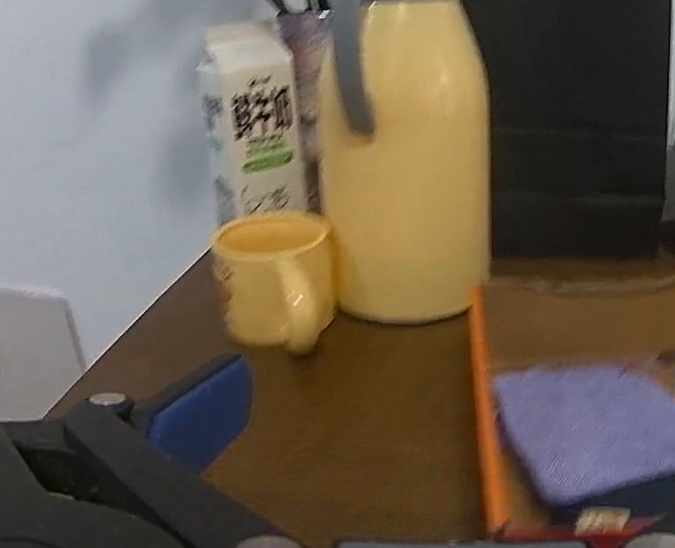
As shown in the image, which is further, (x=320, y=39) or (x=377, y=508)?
(x=320, y=39)

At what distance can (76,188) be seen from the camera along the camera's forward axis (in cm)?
90.8

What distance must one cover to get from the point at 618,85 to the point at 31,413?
3.642ft

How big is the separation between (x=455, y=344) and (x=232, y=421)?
38.7 cm

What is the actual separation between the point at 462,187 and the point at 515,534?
325mm

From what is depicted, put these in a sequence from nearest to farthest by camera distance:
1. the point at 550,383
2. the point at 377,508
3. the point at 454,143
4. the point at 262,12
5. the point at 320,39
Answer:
the point at 377,508
the point at 550,383
the point at 454,143
the point at 320,39
the point at 262,12

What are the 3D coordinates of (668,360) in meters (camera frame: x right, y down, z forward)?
(0.235, 0.068, 0.438)

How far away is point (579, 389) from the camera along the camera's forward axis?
1.299ft

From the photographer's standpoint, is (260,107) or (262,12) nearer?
(260,107)

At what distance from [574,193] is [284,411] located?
1.145ft

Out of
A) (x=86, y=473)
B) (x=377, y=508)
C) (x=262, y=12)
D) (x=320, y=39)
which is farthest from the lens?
(x=262, y=12)

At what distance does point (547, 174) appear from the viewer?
1.999 ft

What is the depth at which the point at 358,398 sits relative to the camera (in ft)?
1.495

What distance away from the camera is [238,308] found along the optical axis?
1.715 feet

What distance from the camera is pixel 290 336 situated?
1.566 feet

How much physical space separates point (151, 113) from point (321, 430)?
55.0 centimetres

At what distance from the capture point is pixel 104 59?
81.5 cm

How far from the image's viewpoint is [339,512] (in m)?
0.358

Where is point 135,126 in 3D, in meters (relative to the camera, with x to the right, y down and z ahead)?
(-0.270, -0.184, 0.840)

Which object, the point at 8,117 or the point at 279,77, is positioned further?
the point at 8,117

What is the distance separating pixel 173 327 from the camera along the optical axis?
56.8 cm

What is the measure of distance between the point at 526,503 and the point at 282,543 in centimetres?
29.4

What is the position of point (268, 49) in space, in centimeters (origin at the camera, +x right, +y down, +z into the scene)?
(-6.9, -20.5, 59.7)
